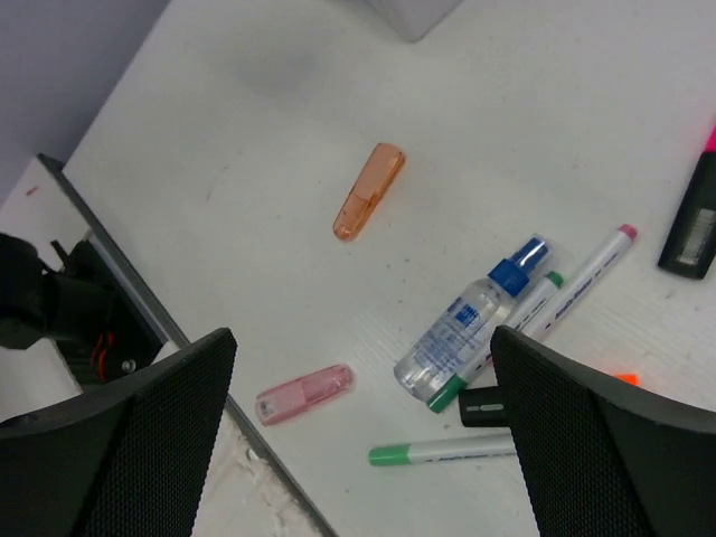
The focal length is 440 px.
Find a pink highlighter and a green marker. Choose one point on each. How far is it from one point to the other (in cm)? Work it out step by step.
Pink highlighter: at (289, 399), depth ≈ 34.2 cm
Green marker: at (526, 310), depth ≈ 28.1 cm
Difference across the image ≈ 17.9 cm
Depth difference = 34.2 − 28.1 = 6.1 cm
Total distance = √(difference across the image² + depth difference²) = √(17.9² + 6.1²) = 18.9 cm
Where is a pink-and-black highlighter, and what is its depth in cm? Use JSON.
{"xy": [689, 248], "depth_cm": 24.8}
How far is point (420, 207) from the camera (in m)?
0.341
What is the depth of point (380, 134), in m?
0.371
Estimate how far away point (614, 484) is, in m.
0.075
